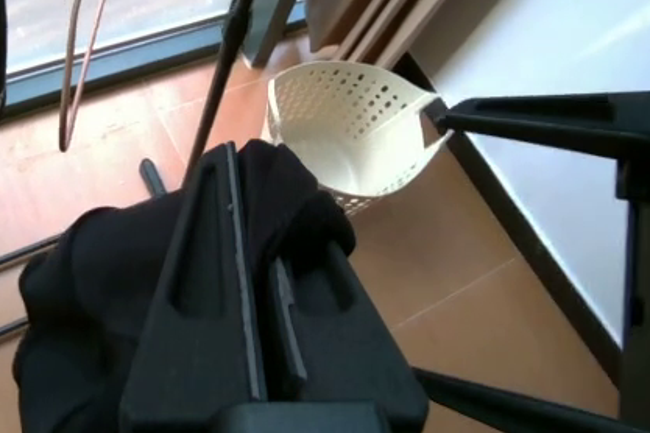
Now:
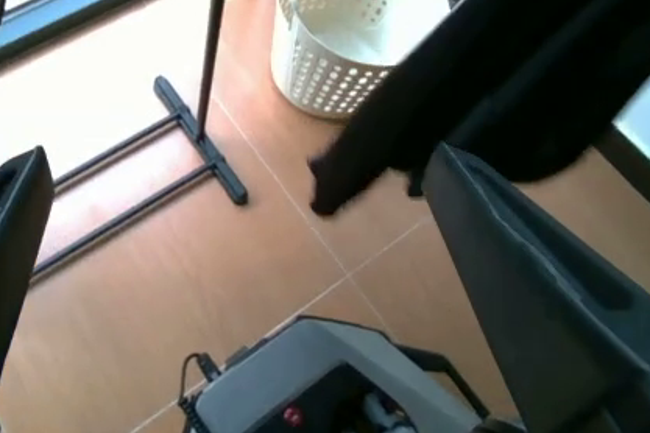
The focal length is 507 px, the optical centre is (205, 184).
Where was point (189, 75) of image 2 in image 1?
[174, 162]
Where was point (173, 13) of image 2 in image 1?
[171, 98]
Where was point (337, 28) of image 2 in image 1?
[321, 139]
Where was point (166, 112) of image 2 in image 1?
[147, 195]
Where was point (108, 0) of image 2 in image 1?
[111, 78]
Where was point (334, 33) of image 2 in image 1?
[318, 143]
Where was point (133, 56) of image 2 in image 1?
[125, 135]
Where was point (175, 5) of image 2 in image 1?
[173, 91]
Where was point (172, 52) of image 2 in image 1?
[162, 136]
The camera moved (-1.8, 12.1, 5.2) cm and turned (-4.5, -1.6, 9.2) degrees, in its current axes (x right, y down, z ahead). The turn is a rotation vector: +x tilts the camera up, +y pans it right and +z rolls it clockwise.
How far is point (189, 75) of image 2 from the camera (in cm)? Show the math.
In image 1: (174, 162)
Lens distortion: small
With the camera's turn undone = (174, 162) rotated by (4.5, 1.6, -9.2) degrees = (182, 126)
Parallax in y = 126 - 75 = 51 px
Pixels from centre = 126 - 184 = -58 px
Depth = (focal length × move down - pixels from centre × move ahead) / parallax = (507 × 12.1 - (-58) × 5.2) / 51 = (6134.7 - (-301.6)) / 51 = 6436.3 / 51 = 126.2 cm
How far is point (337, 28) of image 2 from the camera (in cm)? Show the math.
In image 1: (321, 139)
Lens distortion: small
With the camera's turn undone = (321, 139) rotated by (4.5, 1.6, -9.2) degrees = (325, 79)
Parallax in y = 79 - 28 = 51 px
Pixels from centre = 79 - 184 = -105 px
Depth = (focal length × move down - pixels from centre × move ahead) / parallax = (507 × 12.1 - (-105) × 5.2) / 51 = (6134.7 - (-546)) / 51 = 6680.7 / 51 = 131.0 cm
